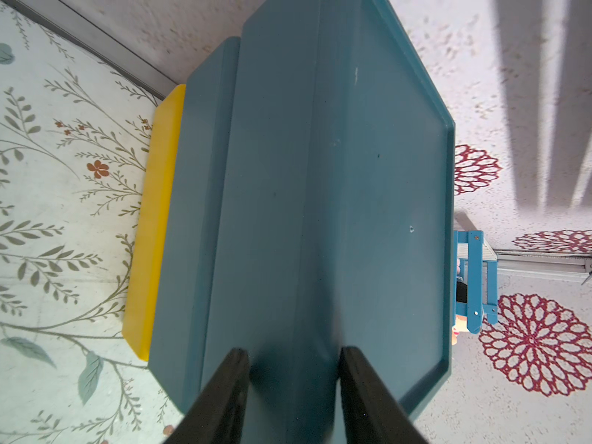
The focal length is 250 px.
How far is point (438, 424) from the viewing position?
69.0 centimetres

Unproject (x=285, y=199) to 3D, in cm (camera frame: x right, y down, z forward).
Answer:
(-0.4, -0.8, 9.4)

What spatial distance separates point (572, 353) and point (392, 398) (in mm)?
847

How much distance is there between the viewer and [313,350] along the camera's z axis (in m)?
0.078

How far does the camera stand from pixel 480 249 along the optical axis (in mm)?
466

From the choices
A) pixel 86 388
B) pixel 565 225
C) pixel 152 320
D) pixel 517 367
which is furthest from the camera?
pixel 517 367

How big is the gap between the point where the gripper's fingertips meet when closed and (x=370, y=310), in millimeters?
43

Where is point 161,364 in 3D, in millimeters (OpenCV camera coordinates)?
(-81, 80, 152)

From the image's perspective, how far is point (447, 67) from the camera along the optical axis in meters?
0.216

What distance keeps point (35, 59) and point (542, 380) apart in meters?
1.012

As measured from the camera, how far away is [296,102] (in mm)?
99

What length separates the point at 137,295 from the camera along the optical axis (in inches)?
7.69

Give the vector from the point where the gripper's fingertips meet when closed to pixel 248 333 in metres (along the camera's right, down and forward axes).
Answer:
(-0.020, -0.010, 0.000)

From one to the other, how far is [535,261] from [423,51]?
0.695 meters

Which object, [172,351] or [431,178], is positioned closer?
[172,351]

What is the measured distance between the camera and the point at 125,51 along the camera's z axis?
9.43 inches

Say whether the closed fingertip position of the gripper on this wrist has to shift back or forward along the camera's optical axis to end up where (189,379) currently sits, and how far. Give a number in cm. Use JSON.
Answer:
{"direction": "forward", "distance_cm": 2.9}

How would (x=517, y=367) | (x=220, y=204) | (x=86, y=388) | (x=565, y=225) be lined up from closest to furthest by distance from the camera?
(x=220, y=204) → (x=86, y=388) → (x=565, y=225) → (x=517, y=367)

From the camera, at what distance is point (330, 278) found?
82mm

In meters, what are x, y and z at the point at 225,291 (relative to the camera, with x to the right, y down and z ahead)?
(-0.031, 0.029, 0.112)

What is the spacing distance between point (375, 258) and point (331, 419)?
67 millimetres

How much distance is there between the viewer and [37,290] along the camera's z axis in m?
0.190

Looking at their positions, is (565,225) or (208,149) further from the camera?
(565,225)

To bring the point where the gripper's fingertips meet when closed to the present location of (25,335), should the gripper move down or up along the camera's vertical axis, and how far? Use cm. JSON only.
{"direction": "down", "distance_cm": 2.8}

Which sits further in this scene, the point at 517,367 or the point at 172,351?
the point at 517,367

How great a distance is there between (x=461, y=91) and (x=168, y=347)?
1.030 ft

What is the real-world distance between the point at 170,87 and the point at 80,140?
102 millimetres
